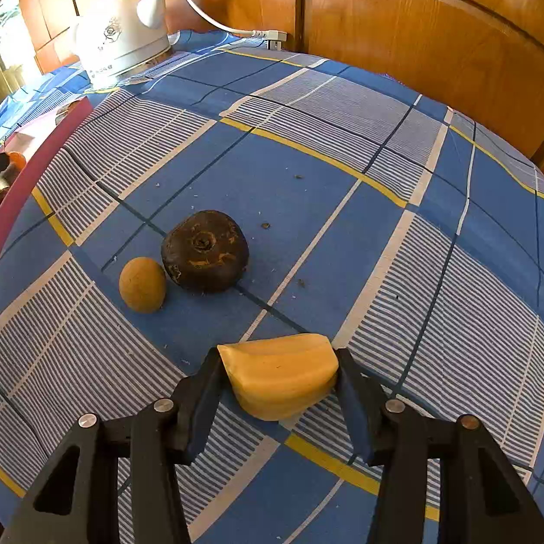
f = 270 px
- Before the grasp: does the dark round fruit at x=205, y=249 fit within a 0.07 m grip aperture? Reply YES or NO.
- YES
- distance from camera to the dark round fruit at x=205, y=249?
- 0.118 m
